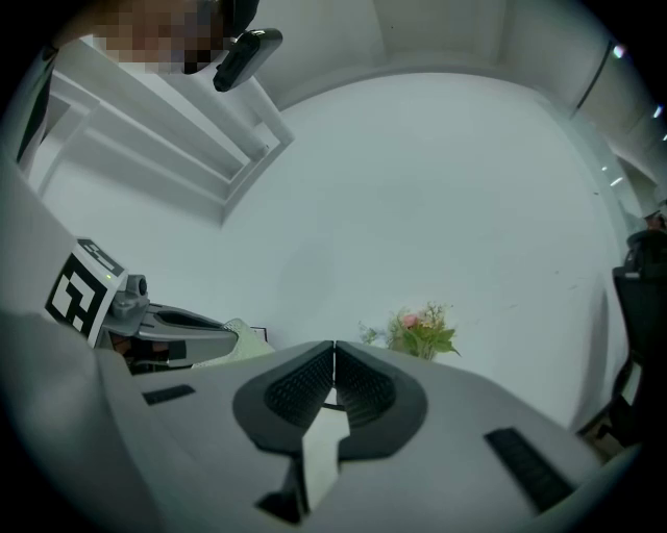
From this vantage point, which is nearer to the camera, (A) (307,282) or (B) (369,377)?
(B) (369,377)

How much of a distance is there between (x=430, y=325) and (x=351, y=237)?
360 millimetres

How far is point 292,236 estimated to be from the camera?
0.625 m

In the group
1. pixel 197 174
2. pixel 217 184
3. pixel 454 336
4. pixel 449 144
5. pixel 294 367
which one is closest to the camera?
pixel 294 367

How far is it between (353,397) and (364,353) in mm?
28

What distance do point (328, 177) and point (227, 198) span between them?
714 millimetres

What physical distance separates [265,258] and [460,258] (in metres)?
0.732

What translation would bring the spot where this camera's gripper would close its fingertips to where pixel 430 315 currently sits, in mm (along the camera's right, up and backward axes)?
(219, -67, -195)

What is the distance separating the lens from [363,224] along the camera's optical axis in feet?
1.756

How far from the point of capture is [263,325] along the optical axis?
0.593 metres

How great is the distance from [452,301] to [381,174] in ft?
1.674

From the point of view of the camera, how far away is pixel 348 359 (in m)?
0.086

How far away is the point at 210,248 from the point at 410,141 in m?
1.139

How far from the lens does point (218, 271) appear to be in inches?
29.96

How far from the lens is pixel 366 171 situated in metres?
0.572

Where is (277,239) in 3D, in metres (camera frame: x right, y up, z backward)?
(-0.239, 0.091, -0.648)

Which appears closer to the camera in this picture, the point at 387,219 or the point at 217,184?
the point at 387,219

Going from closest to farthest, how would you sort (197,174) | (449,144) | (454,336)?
(454,336), (449,144), (197,174)

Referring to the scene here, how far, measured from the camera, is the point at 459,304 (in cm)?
39.1

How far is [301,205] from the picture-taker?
2.100ft

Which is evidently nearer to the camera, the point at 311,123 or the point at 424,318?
the point at 424,318

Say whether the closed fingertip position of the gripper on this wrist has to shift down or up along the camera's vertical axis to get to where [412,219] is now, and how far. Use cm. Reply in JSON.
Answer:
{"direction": "up", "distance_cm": 19.4}

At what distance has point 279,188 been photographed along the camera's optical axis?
710mm

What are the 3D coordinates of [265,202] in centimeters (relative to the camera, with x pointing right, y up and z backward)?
(-34.3, 29.5, -72.6)

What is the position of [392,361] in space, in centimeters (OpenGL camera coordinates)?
(3.0, -5.2, -7.0)

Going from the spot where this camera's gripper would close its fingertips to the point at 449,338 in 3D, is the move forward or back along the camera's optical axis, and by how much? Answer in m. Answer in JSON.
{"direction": "forward", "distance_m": 0.175}

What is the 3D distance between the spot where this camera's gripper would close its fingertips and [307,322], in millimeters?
465
